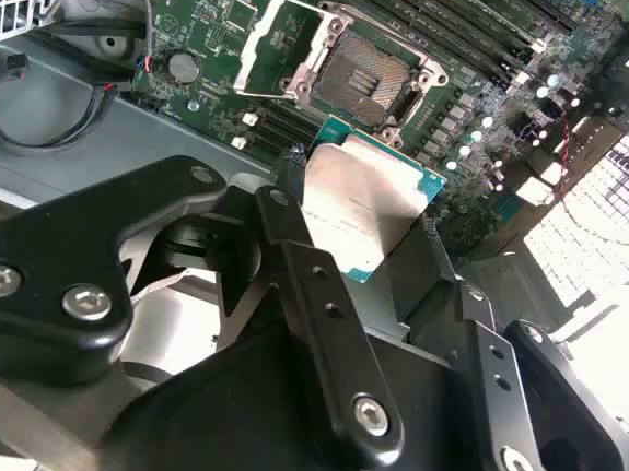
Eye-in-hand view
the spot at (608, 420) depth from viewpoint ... 92 mm
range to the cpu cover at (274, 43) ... 289 mm
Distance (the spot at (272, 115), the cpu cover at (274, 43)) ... 50 mm
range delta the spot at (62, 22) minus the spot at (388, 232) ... 141 mm
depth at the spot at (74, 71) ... 303 mm
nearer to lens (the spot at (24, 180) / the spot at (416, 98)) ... The spot at (24, 180)
